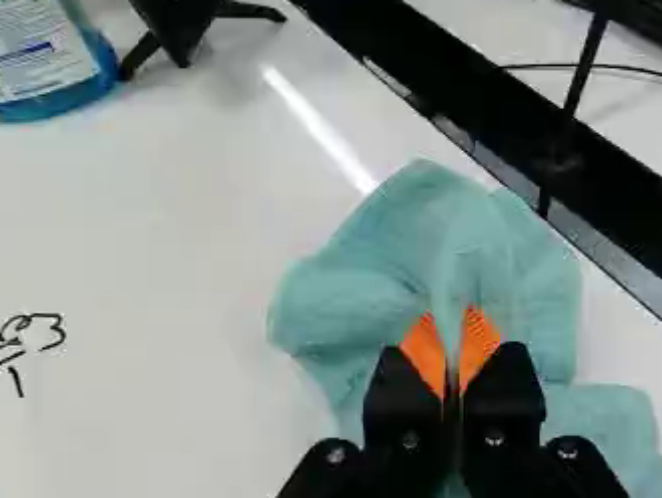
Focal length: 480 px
Operator: The spray bottle located at (x=5, y=19) is how far from the camera (inches)?
Robot: 15.3 in
Operator: How far is the black scribble located at (x=13, y=352) from where the picture was taken (inches)?
Robot: 12.9 in
Operator: How far is the white tabletop located at (x=115, y=207) from me, looking through this camera (inches)?
Robot: 15.0 in
Operator: Compare pixel (x=546, y=276) with pixel (x=249, y=402): which one is closer to the camera?
Robot: pixel (x=546, y=276)
